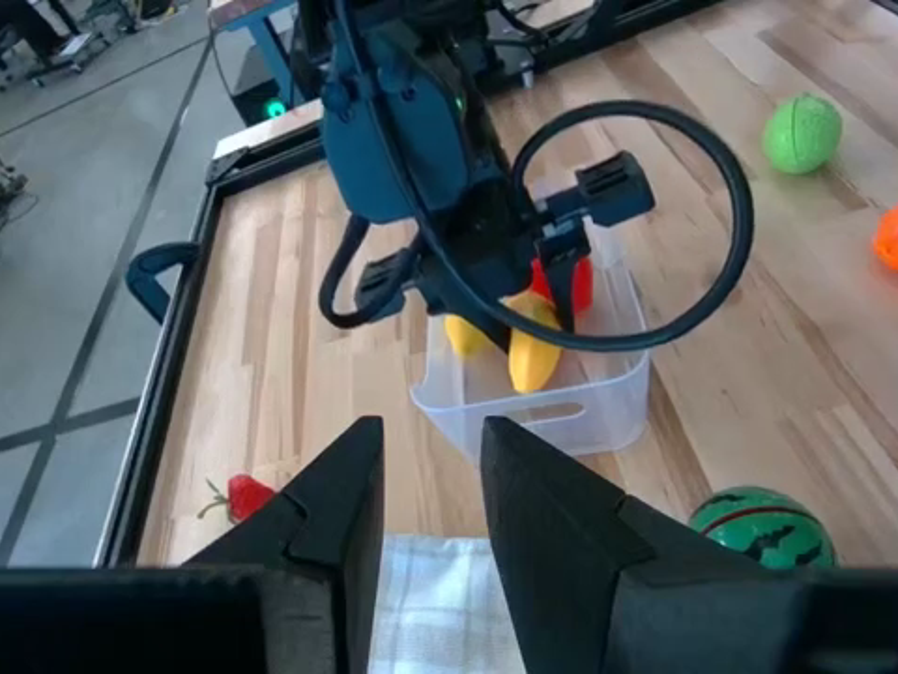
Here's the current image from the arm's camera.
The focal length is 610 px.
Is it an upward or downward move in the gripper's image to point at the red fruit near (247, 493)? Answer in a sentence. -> Going by the hand-eye camera, the hand must shift toward the red fruit near (247, 493) down.
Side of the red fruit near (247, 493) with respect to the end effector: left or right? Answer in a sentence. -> From the hand's current position, the red fruit near (247, 493) is to the left.
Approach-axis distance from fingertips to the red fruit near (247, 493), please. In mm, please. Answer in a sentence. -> The axial distance from the jaws to the red fruit near (247, 493) is 295 mm.
